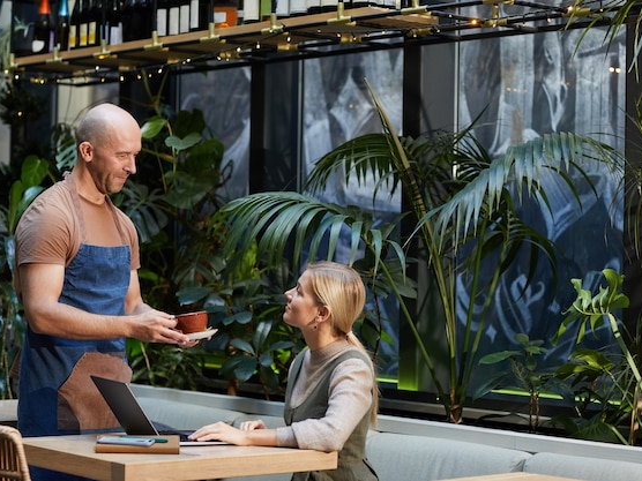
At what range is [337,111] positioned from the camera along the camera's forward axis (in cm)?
814

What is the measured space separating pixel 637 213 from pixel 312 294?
129 cm

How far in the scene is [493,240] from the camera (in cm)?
660

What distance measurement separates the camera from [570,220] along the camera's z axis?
6897 millimetres

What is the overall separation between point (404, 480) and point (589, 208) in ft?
5.06

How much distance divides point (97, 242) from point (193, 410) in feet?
7.84

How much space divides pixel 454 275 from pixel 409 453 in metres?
1.29

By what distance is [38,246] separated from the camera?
4.73 m

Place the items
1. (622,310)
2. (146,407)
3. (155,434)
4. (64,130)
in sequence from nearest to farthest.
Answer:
(155,434) < (622,310) < (146,407) < (64,130)

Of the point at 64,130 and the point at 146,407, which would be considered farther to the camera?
the point at 64,130

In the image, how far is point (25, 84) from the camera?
10049mm

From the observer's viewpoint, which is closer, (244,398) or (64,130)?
(244,398)

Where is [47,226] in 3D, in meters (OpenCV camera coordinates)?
(-0.74, -0.04, 4.74)

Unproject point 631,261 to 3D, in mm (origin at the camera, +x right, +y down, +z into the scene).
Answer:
(1125, 75, 6319)

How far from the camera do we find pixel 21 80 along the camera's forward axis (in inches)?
365

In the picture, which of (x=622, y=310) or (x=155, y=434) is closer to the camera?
(x=155, y=434)

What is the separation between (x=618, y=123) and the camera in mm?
6667

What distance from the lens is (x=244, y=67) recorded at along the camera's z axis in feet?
28.8

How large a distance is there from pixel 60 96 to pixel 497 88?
3.72 m

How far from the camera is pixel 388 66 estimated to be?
782cm

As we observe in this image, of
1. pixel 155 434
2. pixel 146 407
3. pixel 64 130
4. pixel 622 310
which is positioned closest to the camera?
pixel 155 434

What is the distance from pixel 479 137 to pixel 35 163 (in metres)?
2.51

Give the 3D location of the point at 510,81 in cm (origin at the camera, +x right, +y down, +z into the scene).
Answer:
(78, -66, 718)
